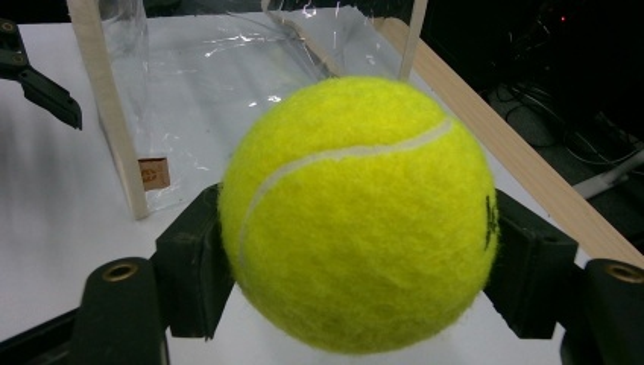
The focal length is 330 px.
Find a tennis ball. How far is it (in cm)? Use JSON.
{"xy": [359, 201], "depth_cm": 5.7}
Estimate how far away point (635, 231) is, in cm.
126.0
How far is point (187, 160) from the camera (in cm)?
28.9
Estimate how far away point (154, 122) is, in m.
0.31
